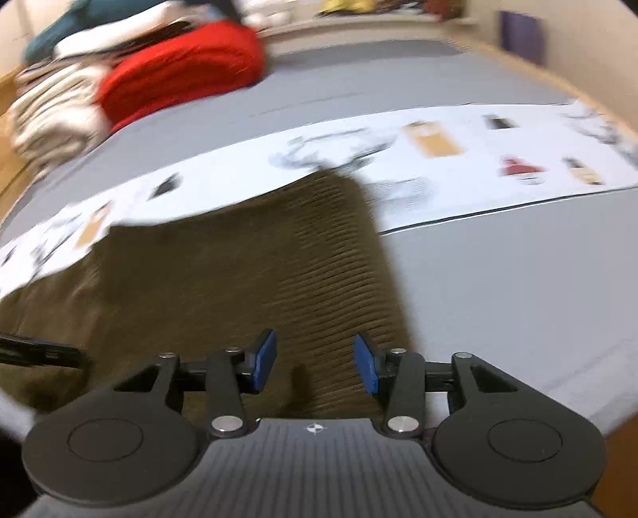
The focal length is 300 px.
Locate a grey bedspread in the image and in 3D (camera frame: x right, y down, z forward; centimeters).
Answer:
(499, 287), at (18.3, 2.2, 26.0)

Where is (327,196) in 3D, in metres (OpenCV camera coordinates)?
(0.011, -0.071, 0.300)

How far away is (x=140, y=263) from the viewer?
11.46 inches

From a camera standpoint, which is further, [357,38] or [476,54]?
[357,38]

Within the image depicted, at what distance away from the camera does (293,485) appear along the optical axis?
0.133 feet

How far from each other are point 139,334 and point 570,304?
0.43 metres

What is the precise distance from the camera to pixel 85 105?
0.72 m

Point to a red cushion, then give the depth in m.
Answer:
(184, 68), 0.694 m

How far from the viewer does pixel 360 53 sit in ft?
3.04

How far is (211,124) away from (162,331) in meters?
0.60

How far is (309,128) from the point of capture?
1.757 ft

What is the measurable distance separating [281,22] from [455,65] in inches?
33.14

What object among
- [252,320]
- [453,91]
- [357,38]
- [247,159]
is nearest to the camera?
[252,320]

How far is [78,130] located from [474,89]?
1267 mm

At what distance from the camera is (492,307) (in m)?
0.25

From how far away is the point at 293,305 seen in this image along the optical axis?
0.24 meters

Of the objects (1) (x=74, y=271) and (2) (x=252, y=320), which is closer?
(2) (x=252, y=320)

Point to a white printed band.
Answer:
[459,159]

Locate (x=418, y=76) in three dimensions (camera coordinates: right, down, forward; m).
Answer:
(0.285, -0.534, 0.683)

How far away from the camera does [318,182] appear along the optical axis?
0.31 meters
